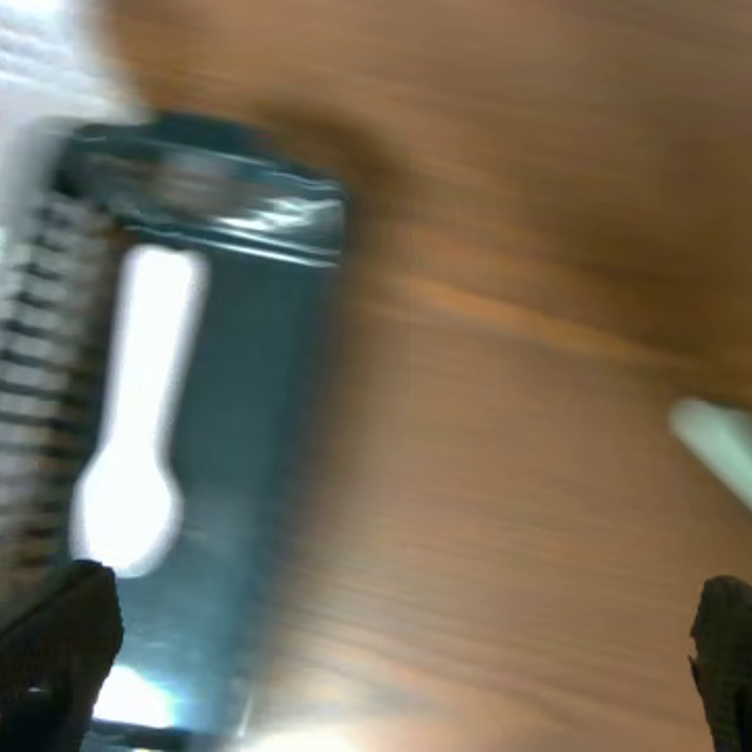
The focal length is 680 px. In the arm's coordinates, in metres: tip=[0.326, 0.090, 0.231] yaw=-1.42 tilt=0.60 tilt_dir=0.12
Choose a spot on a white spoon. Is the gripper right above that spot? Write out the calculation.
White spoon: pixel (126, 498)
Where the gripper would land: (390, 526)
Error right in the picture ≈ -0.130 m
Error up in the picture ≈ 0.012 m
Picture right, in the arm's axes = (cos(yaw), sin(yaw)) = (cos(-1.42), sin(-1.42)) = (0.150, -0.989)
Picture up, in the arm's axes = (-sin(yaw), cos(yaw)) = (0.989, 0.150)
Move = error right × picture right + error up × picture up = -0.130 × (0.150, -0.989) + 0.012 × (0.989, 0.150) = (-0.008, 0.130) m
Goal = tip + move = (0.326, 0.090) + (-0.008, 0.130) = (0.318, 0.220) m
Length of the move = √((-0.008)² + 0.130²) = 0.130 m
Lined up (within 0.02 m)? 0.130 ≥ 0.02, so no
